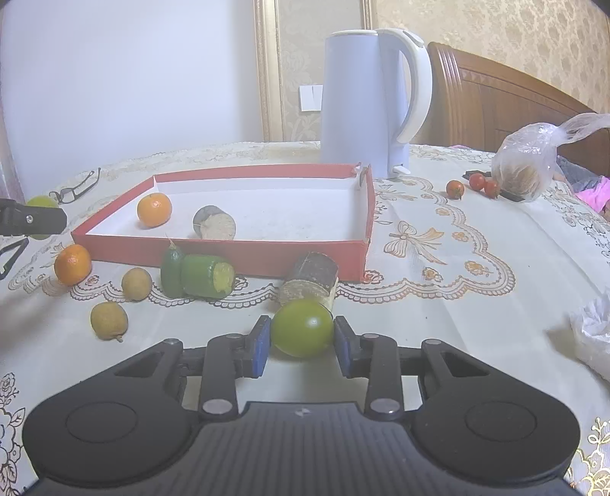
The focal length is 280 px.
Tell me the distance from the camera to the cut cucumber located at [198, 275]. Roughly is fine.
~19 centimetres.
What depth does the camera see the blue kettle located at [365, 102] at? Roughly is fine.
~35 centimetres.
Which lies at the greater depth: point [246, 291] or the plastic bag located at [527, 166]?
The plastic bag located at [527, 166].
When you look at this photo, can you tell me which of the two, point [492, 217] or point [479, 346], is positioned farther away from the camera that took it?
Point [492, 217].
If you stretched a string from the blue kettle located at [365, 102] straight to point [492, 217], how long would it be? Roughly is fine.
~23 centimetres.
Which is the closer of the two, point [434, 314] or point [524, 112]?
Point [434, 314].
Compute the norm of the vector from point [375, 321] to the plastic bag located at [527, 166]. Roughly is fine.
~34 centimetres.
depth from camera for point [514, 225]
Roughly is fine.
~28 centimetres.
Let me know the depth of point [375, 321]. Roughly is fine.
~18 centimetres.
